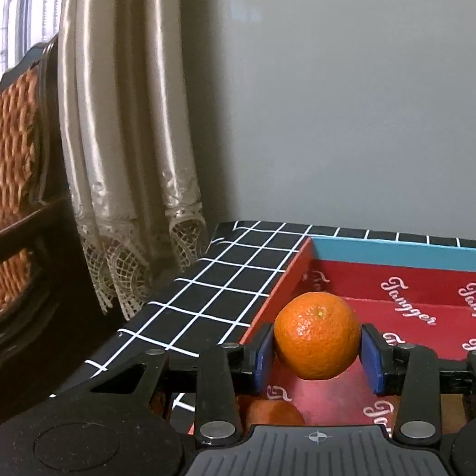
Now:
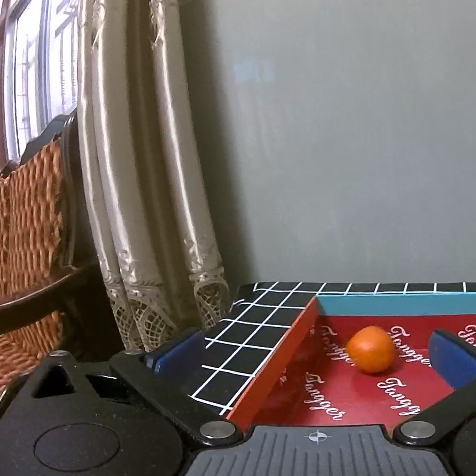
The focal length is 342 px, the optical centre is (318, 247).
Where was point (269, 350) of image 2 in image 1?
[254, 295]
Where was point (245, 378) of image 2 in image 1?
[229, 325]
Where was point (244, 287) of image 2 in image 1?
[223, 224]
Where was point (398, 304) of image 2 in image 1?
[396, 254]
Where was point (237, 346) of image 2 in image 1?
[218, 288]
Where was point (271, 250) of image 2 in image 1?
[254, 188]
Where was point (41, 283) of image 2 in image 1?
[9, 221]
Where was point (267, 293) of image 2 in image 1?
[249, 232]
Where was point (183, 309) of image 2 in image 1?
[157, 246]
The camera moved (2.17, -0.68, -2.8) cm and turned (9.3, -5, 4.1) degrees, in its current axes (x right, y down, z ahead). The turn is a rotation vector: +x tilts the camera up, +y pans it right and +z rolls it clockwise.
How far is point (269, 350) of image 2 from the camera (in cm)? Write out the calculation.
Same point in image 1: (254, 295)
Lens distortion: small
Corrected for the turn = (254, 295) rotated by (-9.3, 5, -4.1) degrees = (288, 356)
Shift in x = 288 − 269 = 19 px
Pixels from centre = 288 − 318 = -30 px
Depth = (focal length × move right − pixels from centre × move ahead) ÷ shift = (342 × 2.17 − (-30) × (-2.8)) ÷ 19 = (742.14 − 84) ÷ 19 = 658.14 ÷ 19 = 34.6 cm
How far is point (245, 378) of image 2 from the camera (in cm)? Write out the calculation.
Same point in image 1: (229, 325)
Lens distortion: too large to triangulate
Estimated depth ≈ 29.6 cm
